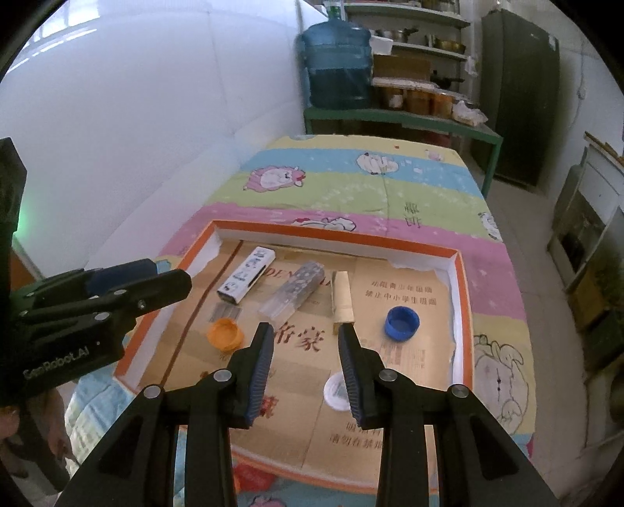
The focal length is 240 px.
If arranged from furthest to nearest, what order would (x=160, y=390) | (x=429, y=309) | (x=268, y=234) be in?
(x=268, y=234), (x=429, y=309), (x=160, y=390)

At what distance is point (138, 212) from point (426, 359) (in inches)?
15.37

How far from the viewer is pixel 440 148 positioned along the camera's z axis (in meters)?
0.50

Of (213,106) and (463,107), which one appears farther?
(463,107)

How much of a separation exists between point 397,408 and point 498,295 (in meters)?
0.24

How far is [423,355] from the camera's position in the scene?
7.15 inches

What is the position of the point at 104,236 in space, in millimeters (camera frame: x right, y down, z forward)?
(-260, -40, 227)

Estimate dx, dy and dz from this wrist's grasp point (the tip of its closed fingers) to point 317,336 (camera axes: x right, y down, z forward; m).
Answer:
(0.008, 0.024, 0.076)

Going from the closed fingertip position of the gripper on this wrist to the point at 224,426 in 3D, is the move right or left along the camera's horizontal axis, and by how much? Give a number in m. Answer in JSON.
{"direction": "left", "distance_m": 0.026}

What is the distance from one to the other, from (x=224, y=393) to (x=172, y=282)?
0.258ft

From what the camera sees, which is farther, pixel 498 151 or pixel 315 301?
pixel 498 151

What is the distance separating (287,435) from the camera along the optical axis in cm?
15.3

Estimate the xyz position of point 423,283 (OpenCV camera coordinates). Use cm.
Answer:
(12.3, 1.7, 23.1)

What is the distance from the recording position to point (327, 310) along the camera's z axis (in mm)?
222

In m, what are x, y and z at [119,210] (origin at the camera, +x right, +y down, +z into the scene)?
(-0.251, -0.077, 0.242)

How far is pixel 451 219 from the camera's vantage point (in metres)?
0.30

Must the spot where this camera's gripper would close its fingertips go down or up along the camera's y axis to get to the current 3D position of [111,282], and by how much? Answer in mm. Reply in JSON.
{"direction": "up", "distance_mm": 26}

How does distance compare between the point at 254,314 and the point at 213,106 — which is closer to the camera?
the point at 254,314

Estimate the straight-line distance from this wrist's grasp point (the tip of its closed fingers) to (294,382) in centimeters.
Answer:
7.9

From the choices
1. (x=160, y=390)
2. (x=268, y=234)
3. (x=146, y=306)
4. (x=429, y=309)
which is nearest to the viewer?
(x=160, y=390)

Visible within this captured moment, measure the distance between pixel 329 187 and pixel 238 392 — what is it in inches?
14.16

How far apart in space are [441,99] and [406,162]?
60.2 centimetres

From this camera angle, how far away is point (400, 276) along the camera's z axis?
0.792 feet

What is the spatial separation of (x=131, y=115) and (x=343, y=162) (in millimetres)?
392

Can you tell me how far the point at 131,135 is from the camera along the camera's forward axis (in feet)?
0.74

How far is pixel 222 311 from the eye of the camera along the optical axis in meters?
0.23

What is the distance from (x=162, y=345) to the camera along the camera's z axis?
21.1cm
